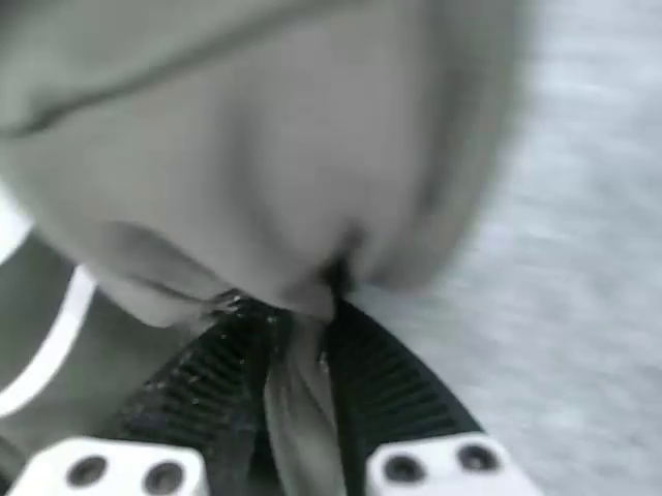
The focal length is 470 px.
### At what distance from the camera does point 71,240 appear? Report lengths in cm.
Roughly 11.1 cm

### Which of point 511,399 or point 627,41 is the shorter distance from the camera?
Point 627,41

### Which is nearer in depth, point 438,314 or point 157,115?
Point 157,115

### Determine whether point 317,274 is positioned at a distance of less than 9 cm from the camera.
Nope

